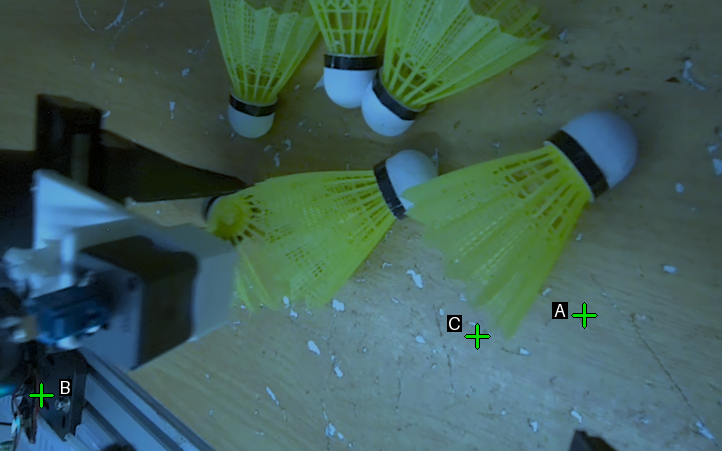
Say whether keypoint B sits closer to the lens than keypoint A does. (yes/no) No.
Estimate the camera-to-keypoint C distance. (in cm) 21.1cm.
